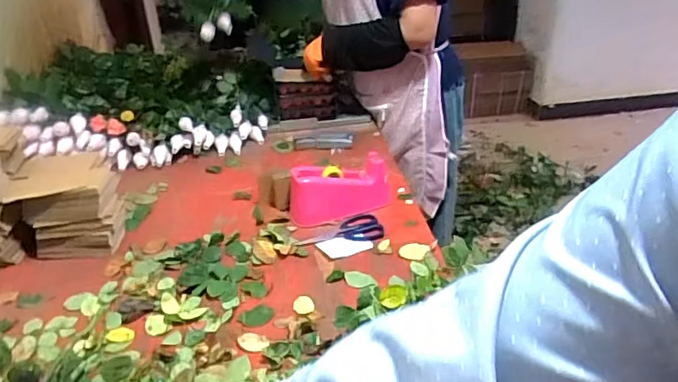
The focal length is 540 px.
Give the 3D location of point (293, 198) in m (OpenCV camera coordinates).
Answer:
(-0.090, 0.014, 1.057)

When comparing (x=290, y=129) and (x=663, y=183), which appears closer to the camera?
(x=663, y=183)

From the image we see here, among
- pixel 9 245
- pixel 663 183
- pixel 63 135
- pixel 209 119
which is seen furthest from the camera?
pixel 209 119

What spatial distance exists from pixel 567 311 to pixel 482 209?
2439 millimetres

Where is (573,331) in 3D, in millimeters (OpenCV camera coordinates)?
(102, 61, 233)

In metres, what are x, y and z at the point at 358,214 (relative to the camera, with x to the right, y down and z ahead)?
(0.040, 0.049, 1.095)

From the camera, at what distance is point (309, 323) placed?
0.819 metres

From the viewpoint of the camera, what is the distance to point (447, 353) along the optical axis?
253mm

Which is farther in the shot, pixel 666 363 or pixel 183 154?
pixel 183 154

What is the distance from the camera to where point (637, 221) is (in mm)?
223

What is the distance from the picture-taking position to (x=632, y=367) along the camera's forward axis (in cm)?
22.9

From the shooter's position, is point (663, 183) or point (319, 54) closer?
point (663, 183)

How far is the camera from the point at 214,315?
860mm

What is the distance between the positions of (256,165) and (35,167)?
47.5 cm

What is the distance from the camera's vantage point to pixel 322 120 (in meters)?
1.543

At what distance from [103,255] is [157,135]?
0.415 m

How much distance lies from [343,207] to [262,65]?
0.695m

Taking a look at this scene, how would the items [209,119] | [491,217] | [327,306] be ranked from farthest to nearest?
1. [491,217]
2. [209,119]
3. [327,306]

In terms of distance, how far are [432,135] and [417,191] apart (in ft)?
0.600

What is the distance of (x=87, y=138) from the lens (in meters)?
1.327

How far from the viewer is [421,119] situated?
4.776ft

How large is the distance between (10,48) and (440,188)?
4.014ft

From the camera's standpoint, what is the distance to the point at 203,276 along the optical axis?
36.90 inches
